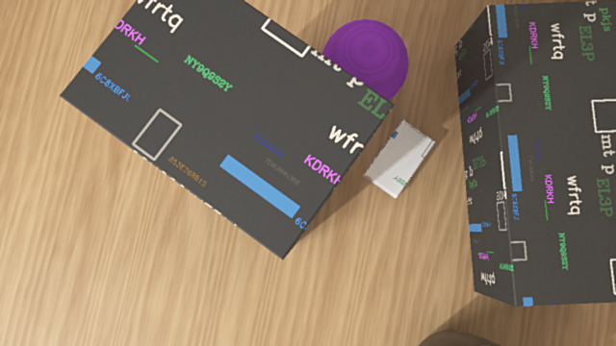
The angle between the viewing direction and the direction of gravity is 7°.
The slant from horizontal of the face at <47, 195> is 0°.
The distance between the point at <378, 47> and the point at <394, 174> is 10.1 cm.
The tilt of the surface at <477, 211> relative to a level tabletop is 90°.
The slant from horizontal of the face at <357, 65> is 25°.
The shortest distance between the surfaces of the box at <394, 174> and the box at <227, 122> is 1.1 cm.
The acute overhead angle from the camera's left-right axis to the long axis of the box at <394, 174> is 54°.
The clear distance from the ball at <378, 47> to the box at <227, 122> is 3.2 cm.
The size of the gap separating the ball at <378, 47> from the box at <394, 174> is 2.2 cm.
